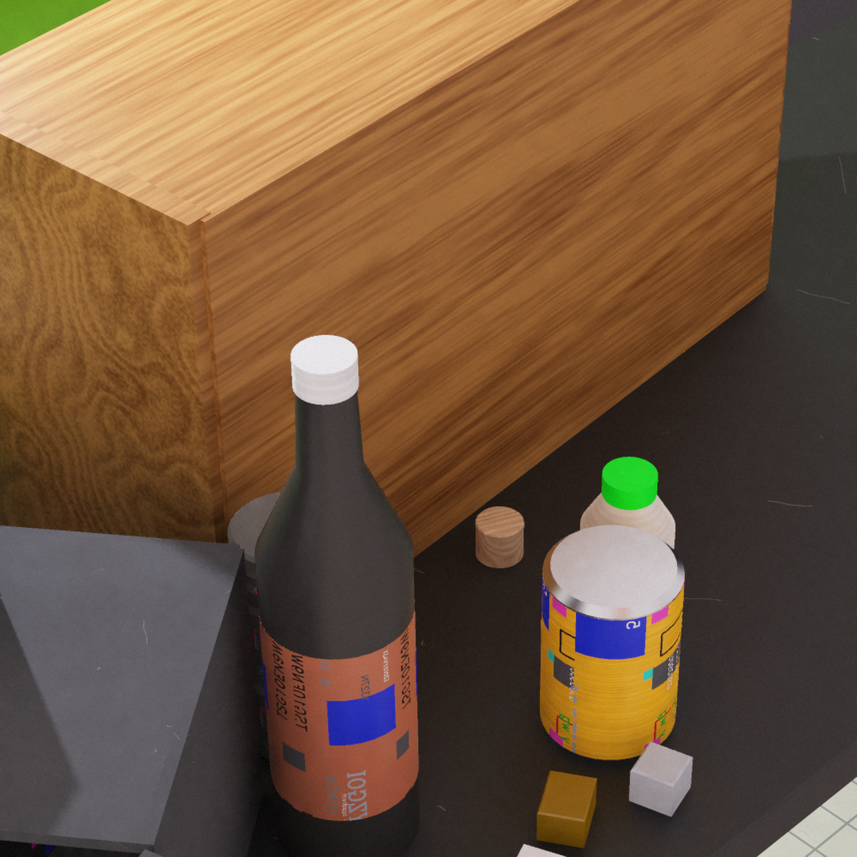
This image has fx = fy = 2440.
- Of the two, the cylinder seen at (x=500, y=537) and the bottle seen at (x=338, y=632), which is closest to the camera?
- the bottle
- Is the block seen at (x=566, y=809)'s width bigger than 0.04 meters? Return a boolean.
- false
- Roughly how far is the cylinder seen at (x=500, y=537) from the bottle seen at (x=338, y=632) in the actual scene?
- approx. 0.3 meters
